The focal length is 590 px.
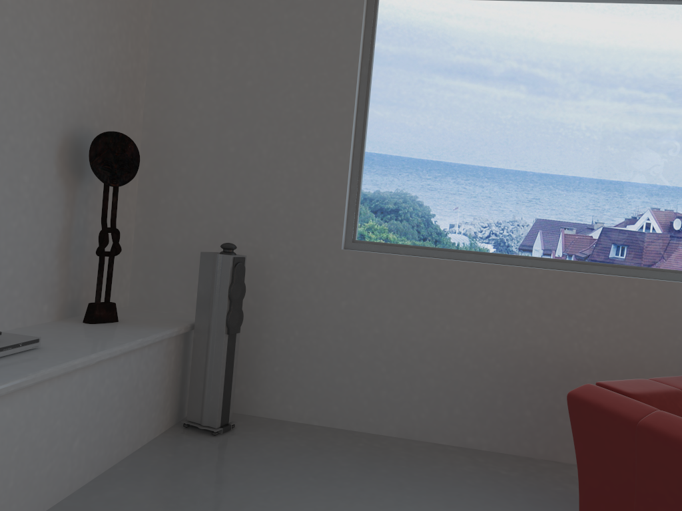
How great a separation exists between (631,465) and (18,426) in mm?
2440

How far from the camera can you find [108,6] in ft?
11.9

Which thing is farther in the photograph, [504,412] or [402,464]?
[504,412]

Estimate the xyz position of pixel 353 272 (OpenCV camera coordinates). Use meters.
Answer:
(0.08, 0.11, 3.92)

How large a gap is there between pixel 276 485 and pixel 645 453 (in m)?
1.72

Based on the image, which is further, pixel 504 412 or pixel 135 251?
pixel 135 251

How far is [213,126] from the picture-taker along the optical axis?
407 centimetres

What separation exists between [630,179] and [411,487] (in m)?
2.32

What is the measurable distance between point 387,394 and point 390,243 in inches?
39.6

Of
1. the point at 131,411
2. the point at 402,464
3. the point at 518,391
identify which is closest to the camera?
the point at 131,411

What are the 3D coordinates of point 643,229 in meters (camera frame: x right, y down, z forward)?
(1.91, -0.17, 3.72)

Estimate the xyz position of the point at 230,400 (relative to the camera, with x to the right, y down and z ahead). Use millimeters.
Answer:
(-696, 915, 3731)

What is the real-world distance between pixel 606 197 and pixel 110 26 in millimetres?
3298

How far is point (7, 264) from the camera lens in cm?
301

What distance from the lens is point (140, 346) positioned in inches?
123

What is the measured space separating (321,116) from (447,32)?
1000 millimetres

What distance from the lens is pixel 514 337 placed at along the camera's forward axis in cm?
375

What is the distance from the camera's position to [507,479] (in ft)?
11.0

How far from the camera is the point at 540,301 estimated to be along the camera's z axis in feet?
12.2

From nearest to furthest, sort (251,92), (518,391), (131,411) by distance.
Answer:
1. (131,411)
2. (518,391)
3. (251,92)

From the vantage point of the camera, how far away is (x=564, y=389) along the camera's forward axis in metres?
3.70

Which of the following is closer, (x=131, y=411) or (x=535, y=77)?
(x=131, y=411)

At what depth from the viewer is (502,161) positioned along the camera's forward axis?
3.86m
